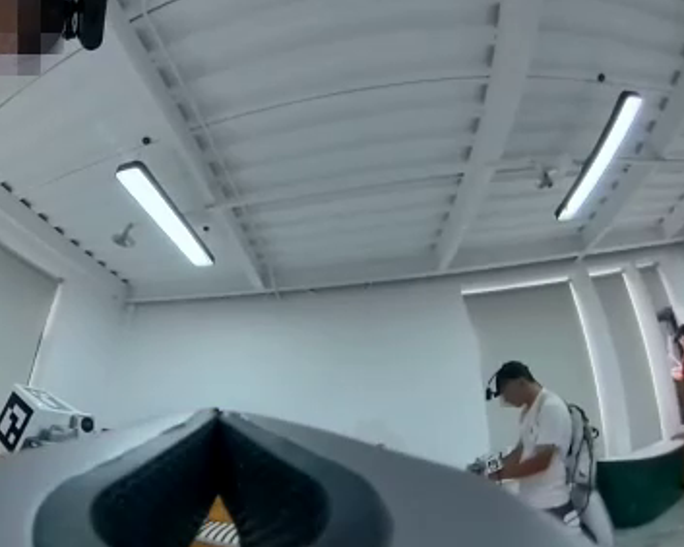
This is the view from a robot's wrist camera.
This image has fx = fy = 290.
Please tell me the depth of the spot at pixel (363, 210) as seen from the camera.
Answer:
257.1 cm
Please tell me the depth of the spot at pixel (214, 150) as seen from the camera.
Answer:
170.0 cm
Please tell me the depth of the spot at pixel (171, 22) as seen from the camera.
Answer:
99.2 cm
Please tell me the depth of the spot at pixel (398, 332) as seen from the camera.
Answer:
318.2 cm
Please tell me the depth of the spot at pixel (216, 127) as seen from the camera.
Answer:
158.9 cm
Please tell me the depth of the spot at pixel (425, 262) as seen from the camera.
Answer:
331.4 cm
